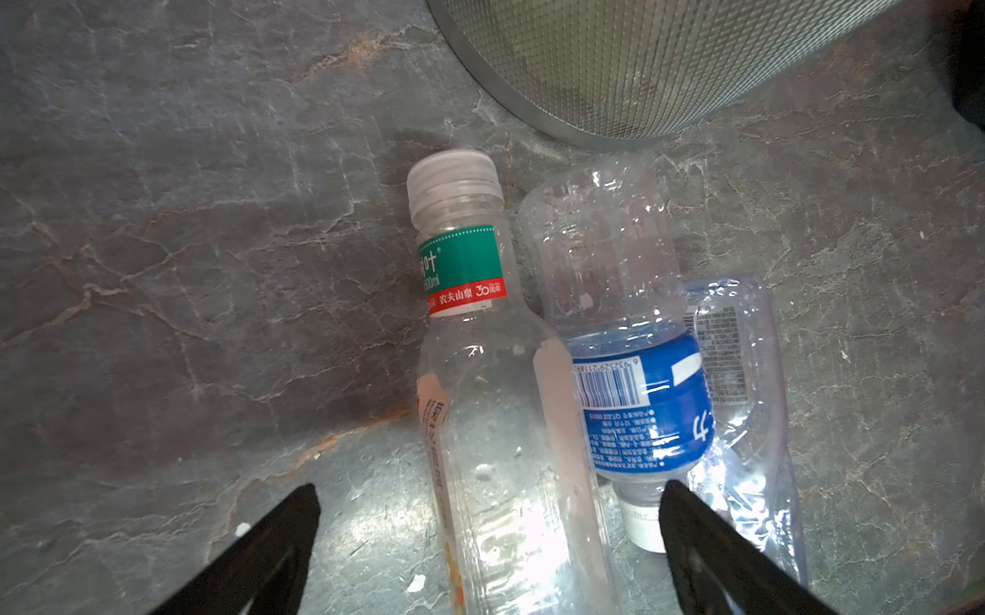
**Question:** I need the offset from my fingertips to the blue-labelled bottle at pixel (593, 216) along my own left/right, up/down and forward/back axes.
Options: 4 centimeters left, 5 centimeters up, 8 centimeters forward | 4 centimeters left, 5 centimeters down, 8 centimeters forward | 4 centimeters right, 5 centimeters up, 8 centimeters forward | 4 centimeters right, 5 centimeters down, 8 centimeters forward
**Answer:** 4 centimeters right, 5 centimeters up, 8 centimeters forward

